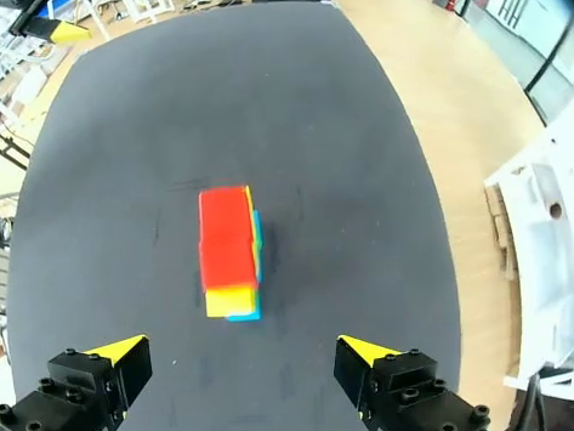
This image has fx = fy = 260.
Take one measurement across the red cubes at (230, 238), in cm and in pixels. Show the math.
Physical span ~ 8.7 cm
Endpoints: (230, 187), (230, 319)
Apparent span = 319 - 187 = 132 px
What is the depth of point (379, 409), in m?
0.06
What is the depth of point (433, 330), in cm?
22.6
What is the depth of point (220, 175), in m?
0.29
